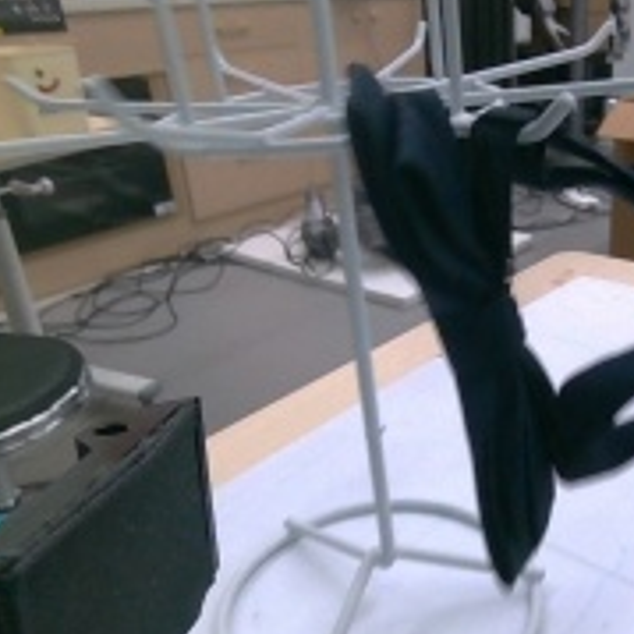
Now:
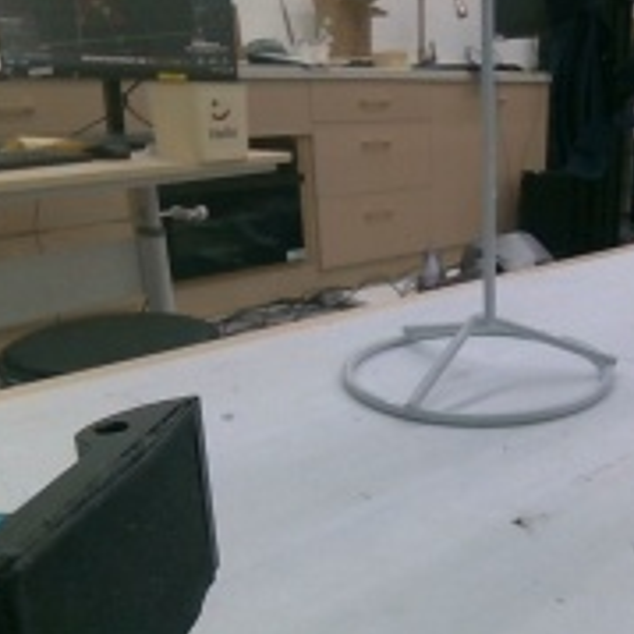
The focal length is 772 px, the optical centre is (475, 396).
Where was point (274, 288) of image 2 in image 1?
[144, 247]
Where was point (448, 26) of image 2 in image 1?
out of view
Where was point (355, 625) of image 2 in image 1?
out of view
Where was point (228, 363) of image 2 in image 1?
hidden
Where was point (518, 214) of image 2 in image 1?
hidden
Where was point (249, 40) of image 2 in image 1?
out of view
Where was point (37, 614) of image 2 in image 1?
on the gripper
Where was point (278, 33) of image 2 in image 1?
out of view
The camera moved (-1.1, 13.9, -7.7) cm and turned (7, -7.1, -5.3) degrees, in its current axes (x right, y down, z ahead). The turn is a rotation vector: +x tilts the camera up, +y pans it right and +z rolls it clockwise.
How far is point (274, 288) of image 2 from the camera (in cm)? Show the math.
Match in image 1: (144, 247)
Lens distortion: small
With the camera's turn undone = (144, 247) rotated by (-7, 7.1, 5.3) degrees = (266, 323)
Parallax in y = 323 - 288 = 35 px
Pixels from centre = 323 - 396 = -73 px
Depth = (focal length × move down - pixels from centre × move ahead) / parallax = (772 × 13.9 - (-73) × (-7.7)) / 35 = (10730.8 - 562.1) / 35 = 10168.7 / 35 = 290.5 cm
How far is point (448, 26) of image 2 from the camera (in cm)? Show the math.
Match in image 1: out of view, so can't triangulate
Depth ≈ 329.3 cm
